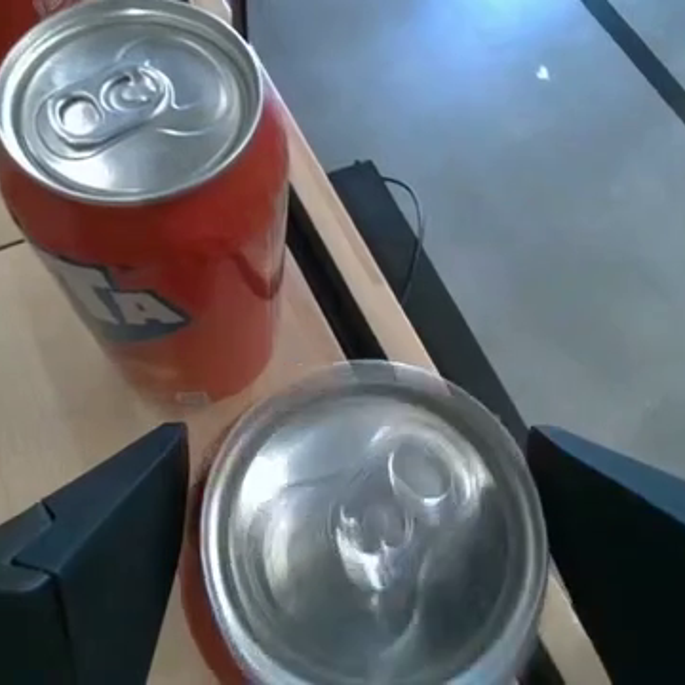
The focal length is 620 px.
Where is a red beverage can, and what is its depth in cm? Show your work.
Location: (139, 130)
Endpoints: (8, 201), (284, 201)
Apparent size = 284 − 8 = 276 px
Physical size ≈ 5.8 cm
Distance = focal length × physical size ÷ apparent size = 620 × 5.8 ÷ 276 = 13.0 cm
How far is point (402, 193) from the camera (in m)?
1.40
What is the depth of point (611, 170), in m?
1.47
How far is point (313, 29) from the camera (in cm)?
157.7
